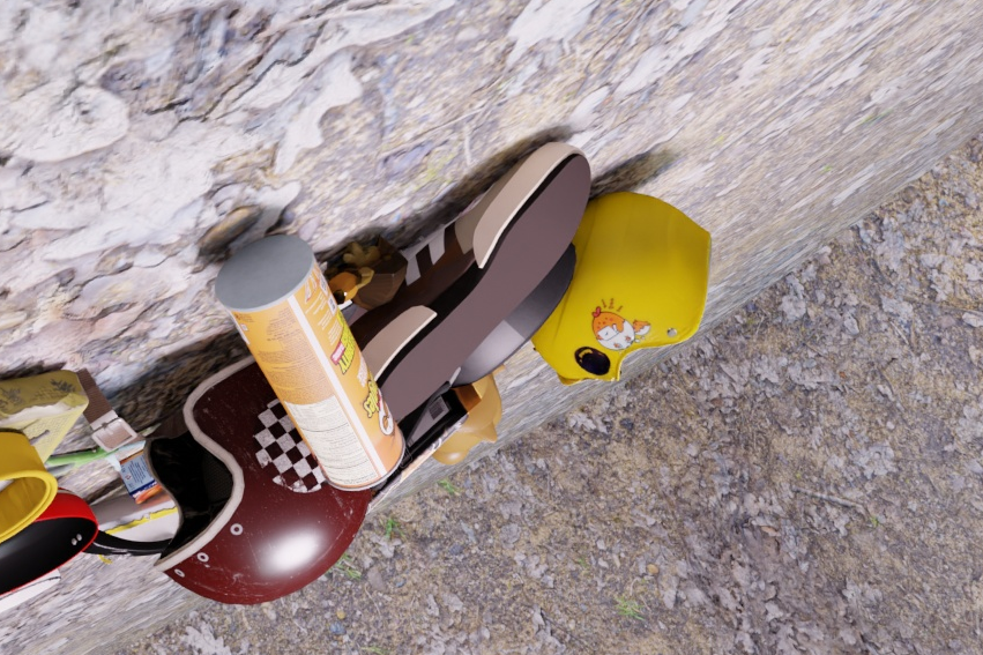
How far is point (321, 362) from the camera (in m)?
0.776
